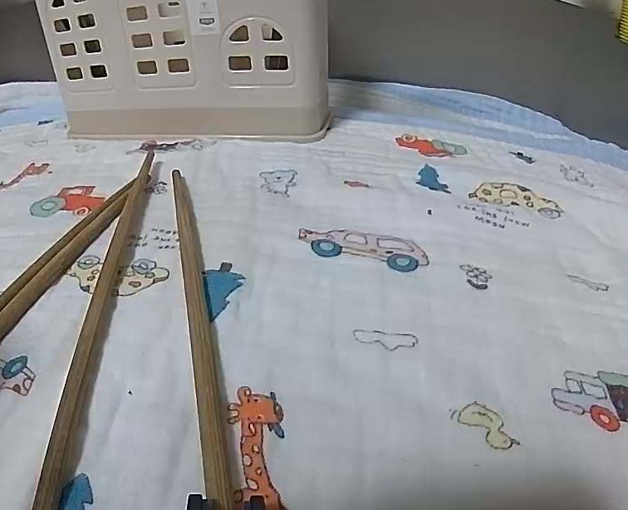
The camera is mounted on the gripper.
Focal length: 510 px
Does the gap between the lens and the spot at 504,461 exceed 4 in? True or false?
True.
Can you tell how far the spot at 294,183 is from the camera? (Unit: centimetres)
27 cm.
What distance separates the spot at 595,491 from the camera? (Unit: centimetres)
13 cm.
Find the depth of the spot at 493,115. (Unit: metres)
0.40 m.
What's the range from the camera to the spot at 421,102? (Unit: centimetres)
40 cm.
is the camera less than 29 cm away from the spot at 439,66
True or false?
False.
